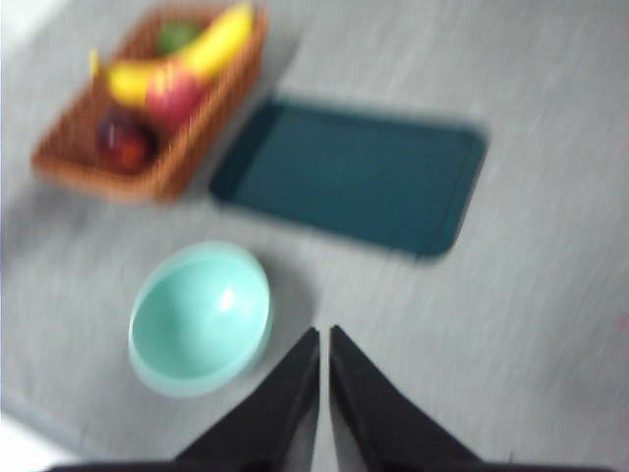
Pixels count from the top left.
Is the dark green tray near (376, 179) on the left or right of the gripper as seen in the photo?
Answer:
right
The bowl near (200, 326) closer than 56cm to the fingertips? Return a boolean.
Answer:
true
Would a 14cm advance of the TCP along its approach vector fall short of the dark green tray? Return a boolean.
Answer:
true
